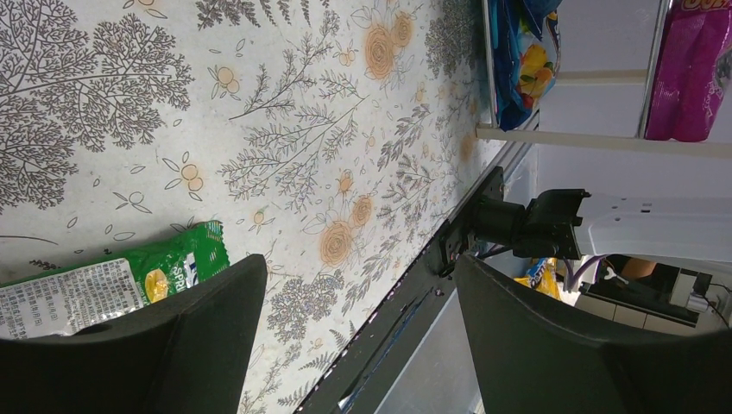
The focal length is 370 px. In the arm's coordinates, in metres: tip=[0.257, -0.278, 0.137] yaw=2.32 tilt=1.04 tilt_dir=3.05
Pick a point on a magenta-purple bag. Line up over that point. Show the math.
Magenta-purple bag: at (695, 64)
Where the gripper would land: (202, 209)
Error right in the picture ~ 0.354 m
Error up in the picture ~ 0.100 m
Picture right, in the arm's axes = (cos(yaw), sin(yaw)) = (cos(2.32), sin(2.32)) = (-0.681, 0.732)
Picture up, in the arm's axes = (-sin(yaw), cos(yaw)) = (-0.732, -0.681)
Move = error right * picture right + error up * picture up = 0.354 * (-0.681, 0.732) + 0.100 * (-0.732, -0.681) = (-0.314, 0.191) m
Target = tip + move = (0.257, -0.278) + (-0.314, 0.191) = (-0.057, -0.087) m
Distance to move = sqrt((-0.314)**2 + 0.191**2) = 0.368 m
Already lined up (within 0.02 m)? 0.368 >= 0.02, so no
